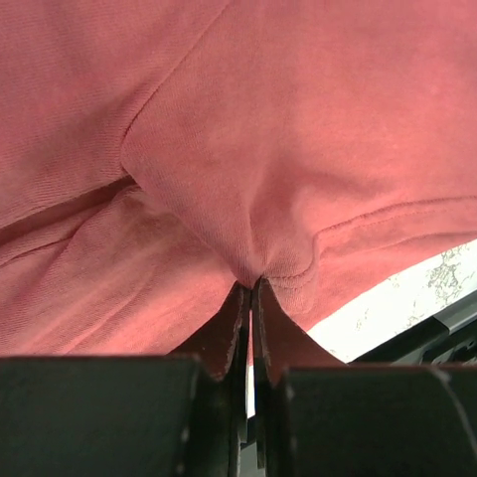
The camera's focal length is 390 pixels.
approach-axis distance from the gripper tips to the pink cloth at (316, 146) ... 4 cm.
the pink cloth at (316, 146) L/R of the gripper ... Right.
